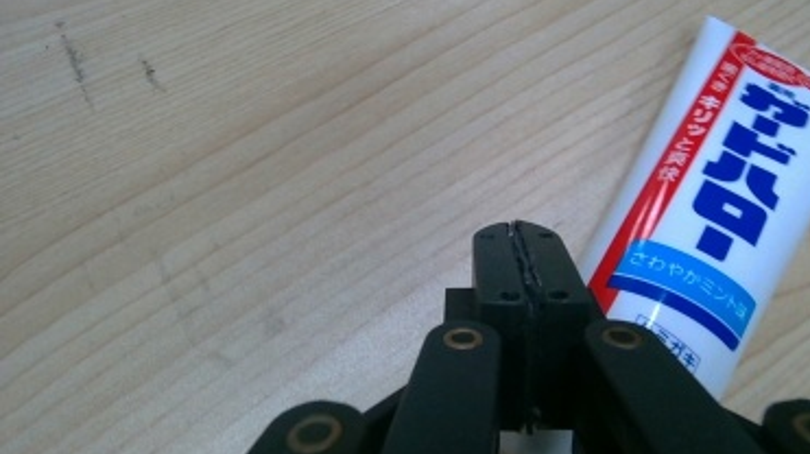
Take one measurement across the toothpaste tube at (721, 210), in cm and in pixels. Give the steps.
Physical size ≈ 4.8 cm
Edge pixels: (635, 163), (792, 249)
Apparent size = √((792 − 635)² + (249 − 163)²) = 179 px
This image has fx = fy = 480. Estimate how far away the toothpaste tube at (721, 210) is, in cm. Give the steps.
Depth = focal length × physical size ÷ apparent size = 480 × 4.8 ÷ 179 = 12.9 cm
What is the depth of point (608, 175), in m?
0.147
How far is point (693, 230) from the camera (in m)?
0.125
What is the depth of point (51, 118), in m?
0.154
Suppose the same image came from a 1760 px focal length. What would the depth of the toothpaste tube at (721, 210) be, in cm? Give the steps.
Depth = focal length × physical size ÷ apparent size = 1760 × 4.8 ÷ 179 = 47.2 cm
